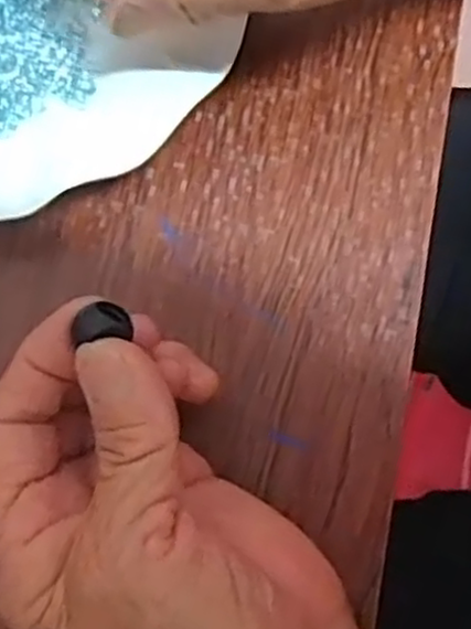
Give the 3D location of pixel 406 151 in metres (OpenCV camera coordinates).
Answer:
(0.061, -0.058, 0.283)

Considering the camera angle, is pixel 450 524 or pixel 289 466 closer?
pixel 289 466

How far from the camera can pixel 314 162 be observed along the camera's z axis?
282mm

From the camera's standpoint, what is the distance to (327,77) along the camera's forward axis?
289 mm

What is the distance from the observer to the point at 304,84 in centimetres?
28.8

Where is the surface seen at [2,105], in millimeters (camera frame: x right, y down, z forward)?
(-84, -76, 272)

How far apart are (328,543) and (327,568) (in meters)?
0.028

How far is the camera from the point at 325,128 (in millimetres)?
284

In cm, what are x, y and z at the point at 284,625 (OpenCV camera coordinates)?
(1.1, 7.4, 18.8)

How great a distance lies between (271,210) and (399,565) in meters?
0.215

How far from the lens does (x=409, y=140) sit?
0.284m

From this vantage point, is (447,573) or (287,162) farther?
(447,573)

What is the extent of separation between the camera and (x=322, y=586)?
20.6 cm

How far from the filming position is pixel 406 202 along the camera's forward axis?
27.8 cm

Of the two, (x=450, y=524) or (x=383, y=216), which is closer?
(x=383, y=216)

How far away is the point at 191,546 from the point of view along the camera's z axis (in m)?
0.184

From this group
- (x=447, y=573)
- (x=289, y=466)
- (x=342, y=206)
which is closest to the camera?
(x=289, y=466)

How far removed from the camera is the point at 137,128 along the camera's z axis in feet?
0.858

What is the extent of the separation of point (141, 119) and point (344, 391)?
0.377 ft

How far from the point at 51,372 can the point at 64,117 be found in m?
0.111

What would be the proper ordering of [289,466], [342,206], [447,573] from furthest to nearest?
[447,573], [342,206], [289,466]

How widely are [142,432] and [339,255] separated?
0.115 m

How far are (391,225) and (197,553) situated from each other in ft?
0.466
